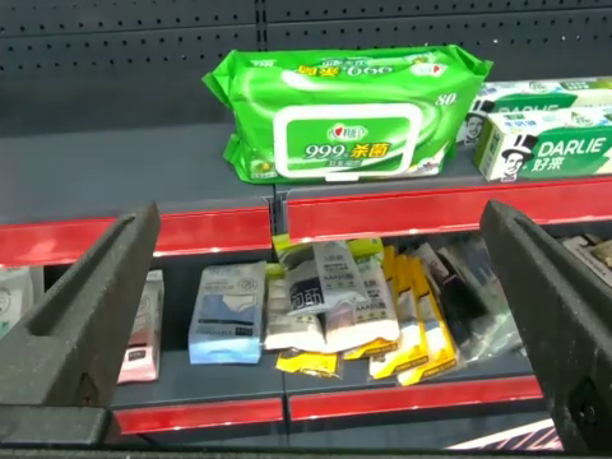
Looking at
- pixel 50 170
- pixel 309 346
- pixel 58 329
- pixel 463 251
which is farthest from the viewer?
pixel 463 251

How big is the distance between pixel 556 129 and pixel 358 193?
17.2cm

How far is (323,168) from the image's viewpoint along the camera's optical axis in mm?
364

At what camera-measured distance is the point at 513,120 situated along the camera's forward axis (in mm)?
374

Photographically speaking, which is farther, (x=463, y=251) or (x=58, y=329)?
(x=463, y=251)

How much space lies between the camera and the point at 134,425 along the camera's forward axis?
686 millimetres

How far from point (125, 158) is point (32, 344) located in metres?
0.378

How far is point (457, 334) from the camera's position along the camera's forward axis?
29.99 inches

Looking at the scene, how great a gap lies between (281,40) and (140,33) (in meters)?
0.181

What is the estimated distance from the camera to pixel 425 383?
76.1cm

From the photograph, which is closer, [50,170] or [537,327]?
[537,327]

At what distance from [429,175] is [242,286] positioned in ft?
1.502

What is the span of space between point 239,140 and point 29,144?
236 millimetres

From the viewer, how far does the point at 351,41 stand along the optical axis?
567mm

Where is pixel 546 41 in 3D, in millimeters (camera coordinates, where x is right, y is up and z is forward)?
(331, 260, 591)

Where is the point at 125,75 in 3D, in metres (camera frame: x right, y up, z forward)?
(-0.238, 0.202, 0.536)

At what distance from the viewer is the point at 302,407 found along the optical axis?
0.724 m

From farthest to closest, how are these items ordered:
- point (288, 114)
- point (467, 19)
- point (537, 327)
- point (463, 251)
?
1. point (463, 251)
2. point (467, 19)
3. point (288, 114)
4. point (537, 327)

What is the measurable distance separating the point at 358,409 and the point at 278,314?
225mm

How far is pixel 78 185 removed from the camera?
1.257 ft

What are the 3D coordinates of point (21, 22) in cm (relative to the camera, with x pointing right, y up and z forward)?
(-34.1, 24.8, 47.9)

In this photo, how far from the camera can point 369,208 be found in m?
0.386

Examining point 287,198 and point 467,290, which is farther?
point 467,290
